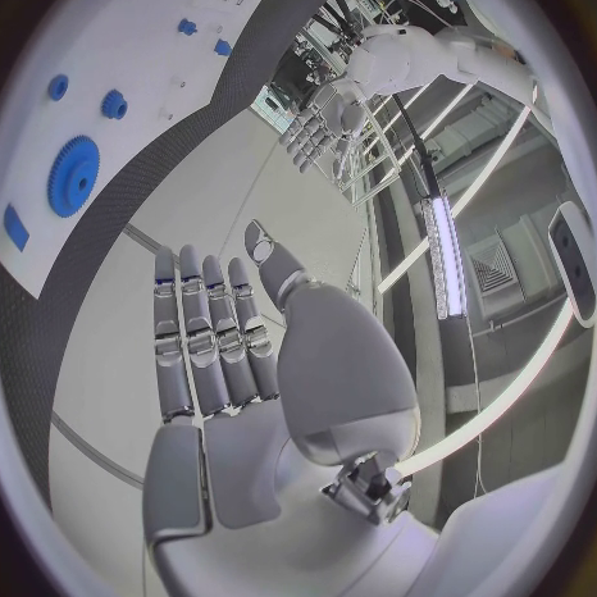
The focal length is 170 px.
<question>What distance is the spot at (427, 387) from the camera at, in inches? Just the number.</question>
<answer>61.3</answer>
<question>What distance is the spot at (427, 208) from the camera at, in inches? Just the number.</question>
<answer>20.8</answer>
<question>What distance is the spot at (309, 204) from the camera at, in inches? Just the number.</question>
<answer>47.6</answer>
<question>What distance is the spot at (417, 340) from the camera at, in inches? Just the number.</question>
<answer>73.8</answer>
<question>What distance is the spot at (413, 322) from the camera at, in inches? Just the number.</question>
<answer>77.3</answer>
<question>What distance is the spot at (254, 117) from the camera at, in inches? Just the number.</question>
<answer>39.1</answer>
